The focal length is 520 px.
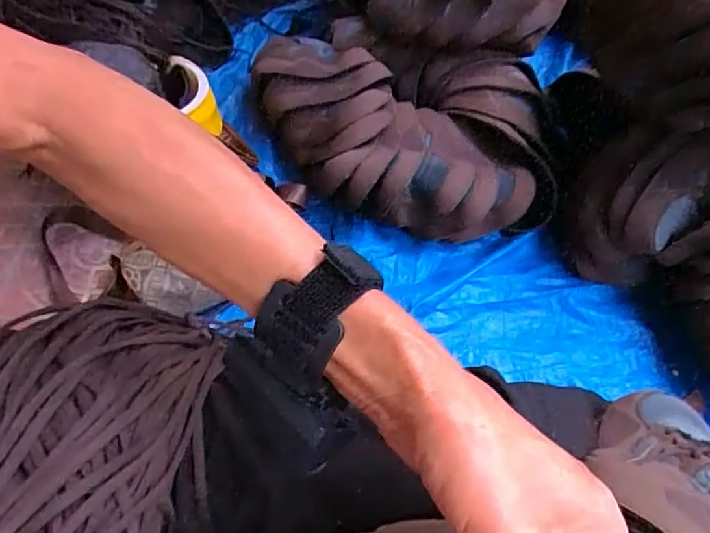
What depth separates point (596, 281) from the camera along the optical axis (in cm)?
73.5

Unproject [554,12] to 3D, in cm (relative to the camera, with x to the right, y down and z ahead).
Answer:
(31.9, -40.6, 83.0)

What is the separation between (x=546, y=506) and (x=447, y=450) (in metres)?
0.037

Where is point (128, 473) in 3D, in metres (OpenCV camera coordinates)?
(-0.119, 0.108, 0.274)

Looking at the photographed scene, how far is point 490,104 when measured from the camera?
2.489 ft

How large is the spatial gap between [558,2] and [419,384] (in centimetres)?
84.0

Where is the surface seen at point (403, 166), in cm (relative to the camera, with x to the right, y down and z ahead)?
(6.9, -14.2, 73.4)

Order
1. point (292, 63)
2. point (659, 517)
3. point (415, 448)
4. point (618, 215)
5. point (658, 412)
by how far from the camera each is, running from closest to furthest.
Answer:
point (415, 448) → point (659, 517) → point (658, 412) → point (618, 215) → point (292, 63)

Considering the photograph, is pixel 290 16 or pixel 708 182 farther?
pixel 290 16

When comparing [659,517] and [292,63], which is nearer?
[659,517]

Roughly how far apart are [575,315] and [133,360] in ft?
2.013

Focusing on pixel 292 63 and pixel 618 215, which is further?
pixel 292 63

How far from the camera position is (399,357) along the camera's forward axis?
0.192 meters

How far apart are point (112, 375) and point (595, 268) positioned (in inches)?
25.44

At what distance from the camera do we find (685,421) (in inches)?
17.82

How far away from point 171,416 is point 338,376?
153mm

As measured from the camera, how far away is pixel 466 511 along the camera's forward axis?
6.81 inches

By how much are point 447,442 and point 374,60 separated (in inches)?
27.13

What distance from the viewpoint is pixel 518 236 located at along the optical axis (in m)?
0.775

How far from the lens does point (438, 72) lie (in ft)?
2.743

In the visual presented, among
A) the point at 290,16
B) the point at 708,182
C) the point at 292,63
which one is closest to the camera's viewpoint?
the point at 708,182

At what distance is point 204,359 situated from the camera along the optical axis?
35.7 centimetres

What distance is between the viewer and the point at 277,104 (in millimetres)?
825
